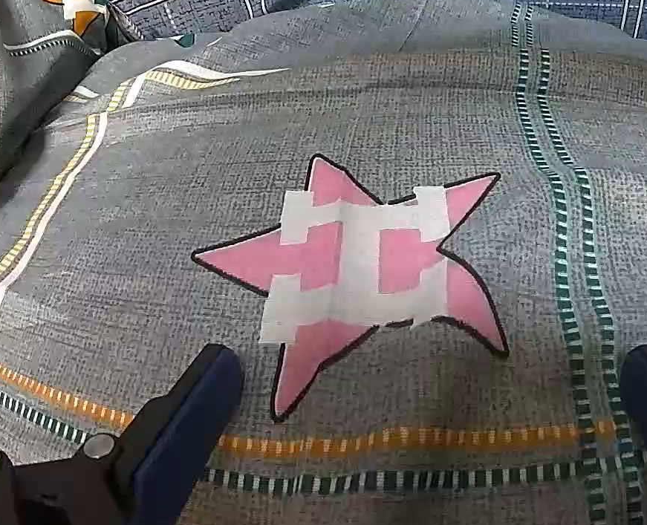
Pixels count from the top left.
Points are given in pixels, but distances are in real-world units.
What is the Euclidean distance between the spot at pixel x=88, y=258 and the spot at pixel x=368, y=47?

Just about 17.7 centimetres.

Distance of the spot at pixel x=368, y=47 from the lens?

Close to 22.9 centimetres.

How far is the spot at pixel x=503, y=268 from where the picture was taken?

Approximately 12.4 centimetres.

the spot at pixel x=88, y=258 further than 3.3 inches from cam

Yes.

